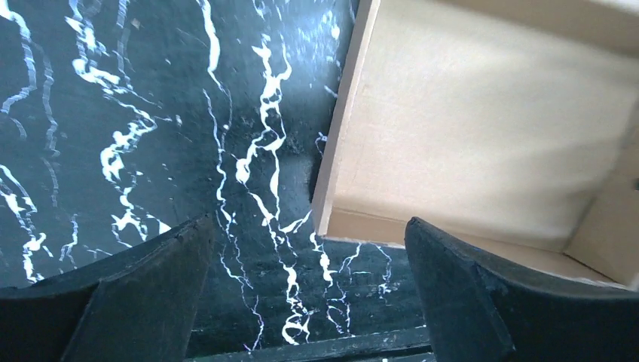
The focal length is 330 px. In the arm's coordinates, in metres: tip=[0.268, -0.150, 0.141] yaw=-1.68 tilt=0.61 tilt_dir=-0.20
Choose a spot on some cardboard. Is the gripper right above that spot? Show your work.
Cardboard: pixel (482, 143)
Where the gripper would land: (301, 164)
Gap right in the picture ≈ 0.154 m
Gap up in the picture ≈ 0.017 m
Picture right, in the arm's axes = (cos(yaw), sin(yaw)) = (cos(-1.68), sin(-1.68)) = (-0.109, -0.994)
Picture up, in the arm's axes = (-sin(yaw), cos(yaw)) = (0.994, -0.109)
Move = gap right × picture right + gap up × picture up = 0.154 × (-0.109, -0.994) + 0.017 × (0.994, -0.109) = (0.000, -0.155) m
Target = tip + move = (0.268, -0.150) + (0.000, -0.155) = (0.268, -0.305) m
Length of the move = √(0.000² + (-0.155)²) = 0.155 m
Lined up (within 0.02 m)? 0.155 ≥ 0.02, so no
